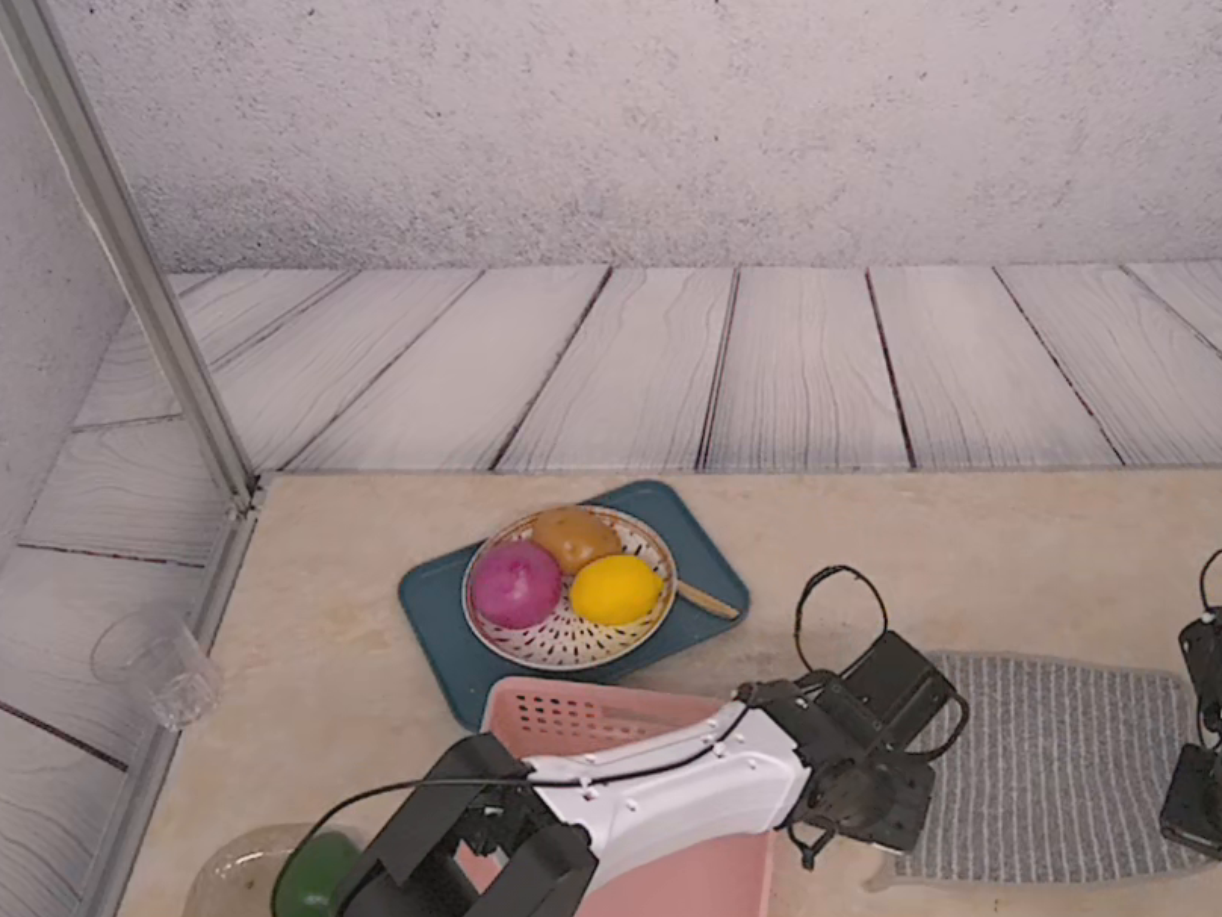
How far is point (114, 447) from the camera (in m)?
1.043
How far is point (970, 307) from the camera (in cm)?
111.8
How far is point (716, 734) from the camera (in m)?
0.633
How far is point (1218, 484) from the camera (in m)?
1.242
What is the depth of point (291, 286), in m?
1.094
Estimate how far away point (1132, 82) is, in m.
0.949
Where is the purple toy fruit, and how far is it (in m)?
(513, 583), 1.057 m
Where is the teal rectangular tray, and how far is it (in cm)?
(694, 559), 115.4 cm
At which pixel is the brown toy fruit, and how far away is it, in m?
(576, 537), 1.110 m
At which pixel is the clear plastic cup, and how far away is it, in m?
(156, 654), 1.048 m
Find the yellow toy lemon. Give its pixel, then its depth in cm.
(611, 589), 108.3 cm
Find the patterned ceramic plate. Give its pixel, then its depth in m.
(563, 642), 1.084 m
